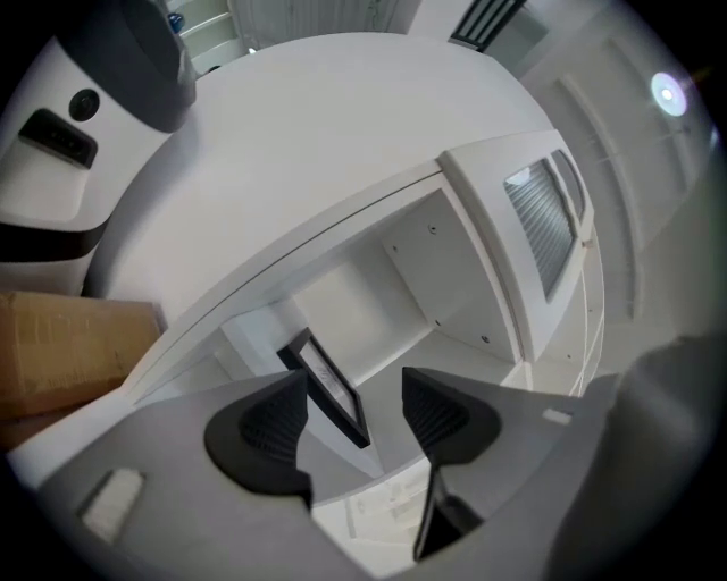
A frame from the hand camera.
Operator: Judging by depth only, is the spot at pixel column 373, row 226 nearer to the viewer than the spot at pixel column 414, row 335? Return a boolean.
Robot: true
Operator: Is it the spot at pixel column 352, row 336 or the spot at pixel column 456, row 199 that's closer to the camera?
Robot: the spot at pixel column 456, row 199
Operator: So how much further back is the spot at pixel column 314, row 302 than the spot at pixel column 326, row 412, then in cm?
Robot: 21.2 cm
